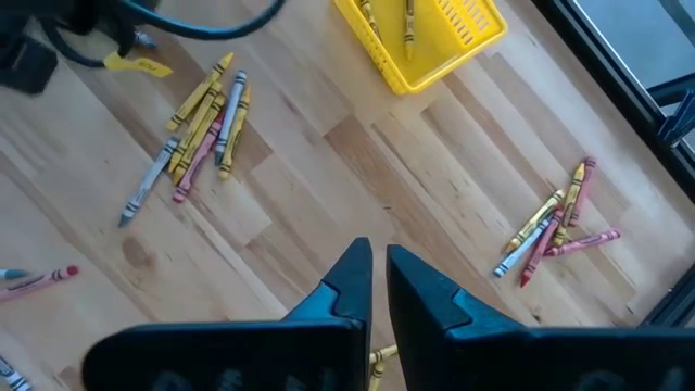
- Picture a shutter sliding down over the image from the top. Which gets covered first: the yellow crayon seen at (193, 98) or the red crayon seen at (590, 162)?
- the yellow crayon
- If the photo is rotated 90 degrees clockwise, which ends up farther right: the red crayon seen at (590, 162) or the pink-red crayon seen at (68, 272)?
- the red crayon
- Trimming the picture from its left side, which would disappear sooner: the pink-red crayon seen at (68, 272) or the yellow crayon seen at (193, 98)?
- the pink-red crayon
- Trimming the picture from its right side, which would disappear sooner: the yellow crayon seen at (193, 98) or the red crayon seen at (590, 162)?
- the red crayon
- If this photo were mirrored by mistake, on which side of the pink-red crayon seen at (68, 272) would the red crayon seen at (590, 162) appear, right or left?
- left
